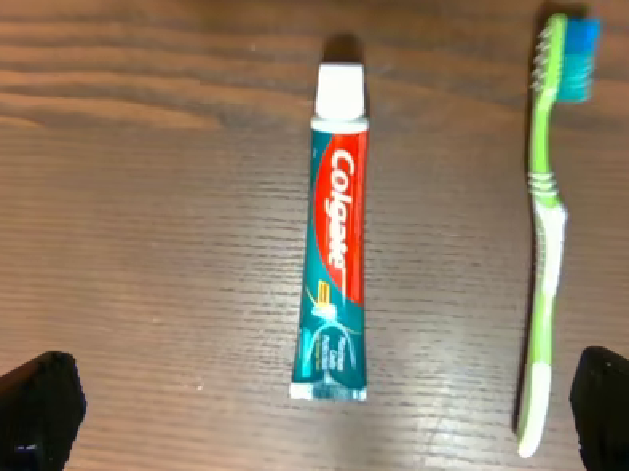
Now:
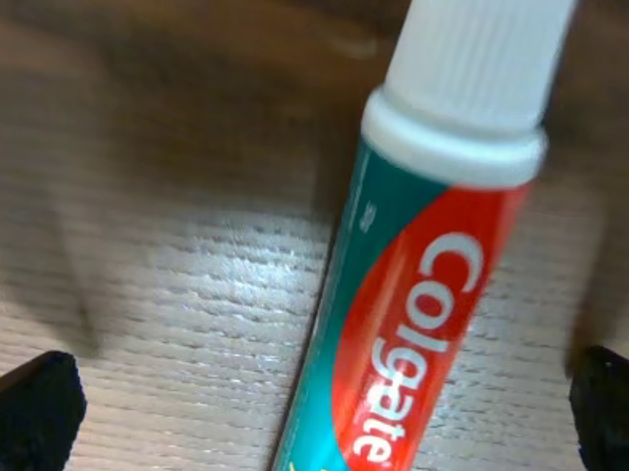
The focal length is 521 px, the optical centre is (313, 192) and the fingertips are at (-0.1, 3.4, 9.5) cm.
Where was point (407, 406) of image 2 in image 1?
[344, 232]
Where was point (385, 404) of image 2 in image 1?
[335, 232]
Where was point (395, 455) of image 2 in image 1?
[346, 264]
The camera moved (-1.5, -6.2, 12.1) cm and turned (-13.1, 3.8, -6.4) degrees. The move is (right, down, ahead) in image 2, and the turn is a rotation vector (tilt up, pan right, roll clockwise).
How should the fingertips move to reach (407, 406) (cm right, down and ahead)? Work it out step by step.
Match in image 1: (344, 232)
Lens distortion: small
Without the rotation = (344, 232) rotated by (13.1, -3.8, 6.4) degrees = (311, 114)
Parallax in y = 114 - 406 = -292 px
Pixels from centre = 114 - 192 = -78 px
Depth = (focal length * move down - pixels from centre * move ahead) / parallax = (521 * (-6.2) - (-78) * 12.1) / (-292) = (-3230.2 - (-943.8)) / (-292) = -2286.4 / (-292) = 7.8 cm
Right of the camera = (x - centre x) * depth / focal length = (407 - 313) * 7.8 / 521 = 1.4 cm
Down from the camera = (y - centre y) * depth / focal length = (406 - 192) * 7.8 / 521 = 3.2 cm
From the fingertips = (right, down, depth) - fingertips = (1.4, 3.2, 7.8) - (-0.1, 3.4, 9.5) = (1.5, -0.2, -1.7) cm
Between the fingers? yes
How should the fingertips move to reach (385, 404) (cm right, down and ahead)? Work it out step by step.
Match in image 1: (335, 232)
Lens distortion: small
Without the rotation = (335, 232) rotated by (13.1, -3.8, 6.4) degrees = (302, 113)
Parallax in y = 113 - 404 = -291 px
Pixels from centre = 113 - 192 = -79 px
Depth = (focal length * move down - pixels from centre * move ahead) / parallax = (521 * (-6.2) - (-79) * 12.1) / (-291) = (-3230.2 - (-955.9)) / (-291) = -2274.3 / (-291) = 7.8 cm
Right of the camera = (x - centre x) * depth / focal length = (385 - 313) * 7.8 / 521 = 1.1 cm
Down from the camera = (y - centre y) * depth / focal length = (404 - 192) * 7.8 / 521 = 3.2 cm
From the fingertips = (right, down, depth) - fingertips = (1.1, 3.2, 7.8) - (-0.1, 3.4, 9.5) = (1.2, -0.2, -1.7) cm
Between the fingers? yes
